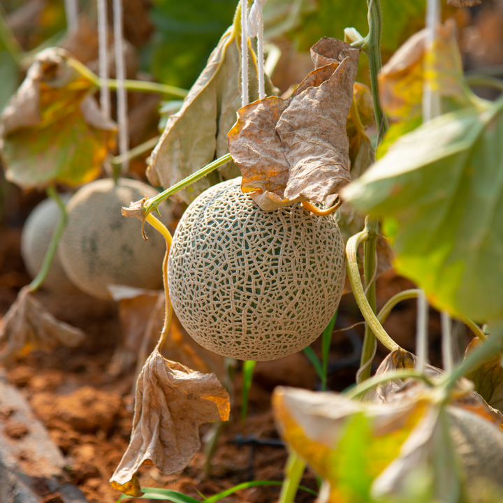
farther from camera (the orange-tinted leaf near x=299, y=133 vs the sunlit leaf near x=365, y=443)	The orange-tinted leaf
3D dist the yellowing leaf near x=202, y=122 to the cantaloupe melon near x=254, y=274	19.7 centimetres
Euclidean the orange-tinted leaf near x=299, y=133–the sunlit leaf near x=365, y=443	25.6 centimetres
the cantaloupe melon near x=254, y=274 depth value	63.5 centimetres
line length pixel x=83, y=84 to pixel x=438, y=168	58.4 centimetres
